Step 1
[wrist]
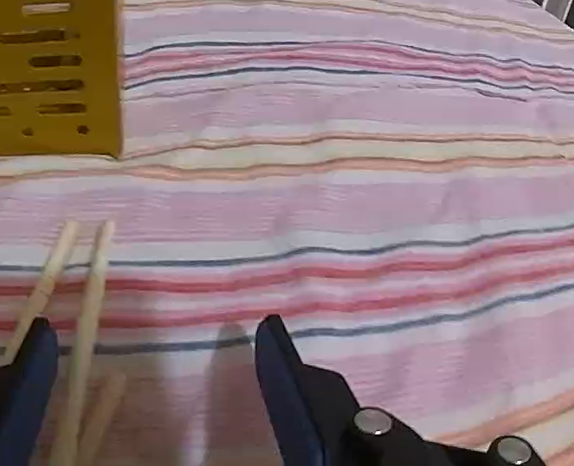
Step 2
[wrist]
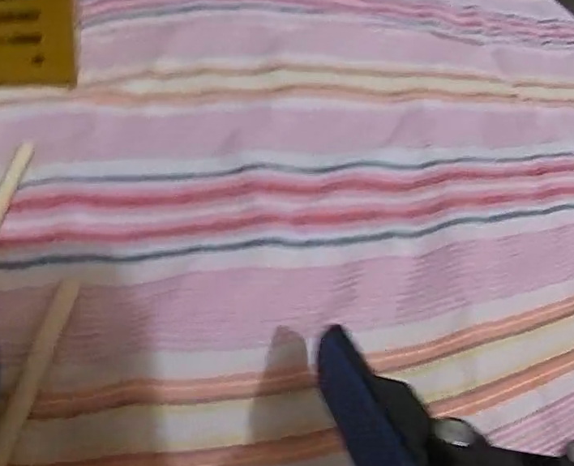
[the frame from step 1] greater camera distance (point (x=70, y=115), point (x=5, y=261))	point (x=70, y=115)
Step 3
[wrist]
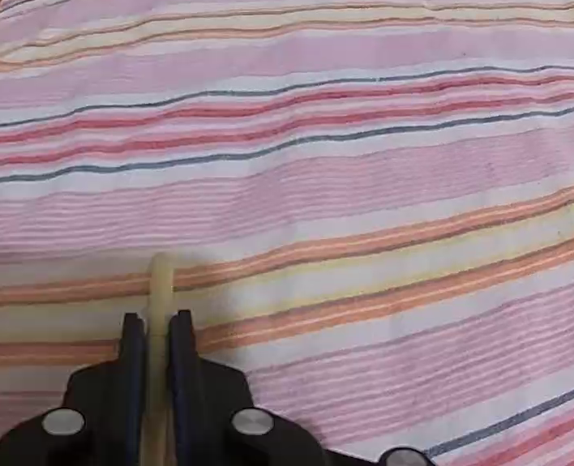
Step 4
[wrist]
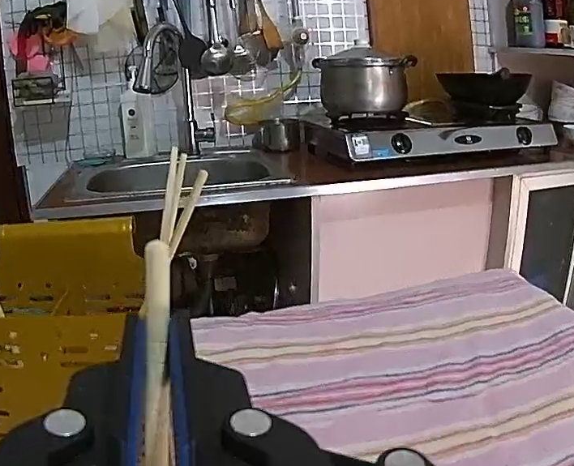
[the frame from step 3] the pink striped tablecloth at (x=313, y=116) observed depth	181 mm
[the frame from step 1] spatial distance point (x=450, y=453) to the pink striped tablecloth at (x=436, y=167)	156 mm
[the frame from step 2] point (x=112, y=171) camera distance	159 mm
